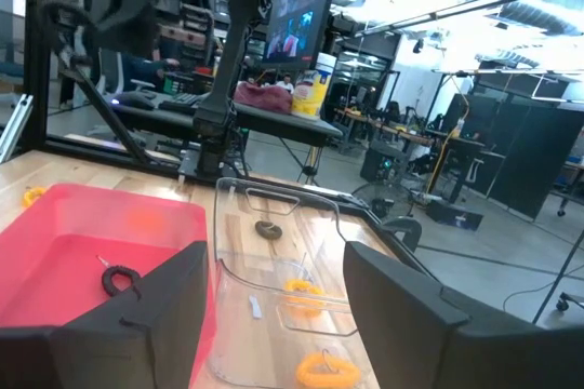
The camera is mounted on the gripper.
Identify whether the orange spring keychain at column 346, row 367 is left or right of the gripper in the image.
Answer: right
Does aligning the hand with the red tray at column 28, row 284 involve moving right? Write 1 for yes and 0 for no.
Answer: 0
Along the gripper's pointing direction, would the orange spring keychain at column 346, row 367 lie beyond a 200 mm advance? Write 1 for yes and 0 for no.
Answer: 0
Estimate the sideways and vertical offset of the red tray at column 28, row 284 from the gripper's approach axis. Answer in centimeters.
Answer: 23.1 to the left; 14.9 down
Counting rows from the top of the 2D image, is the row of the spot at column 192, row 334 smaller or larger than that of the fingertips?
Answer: larger
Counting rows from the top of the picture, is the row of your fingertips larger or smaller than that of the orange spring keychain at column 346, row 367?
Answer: smaller
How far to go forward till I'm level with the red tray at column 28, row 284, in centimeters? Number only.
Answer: 19.8
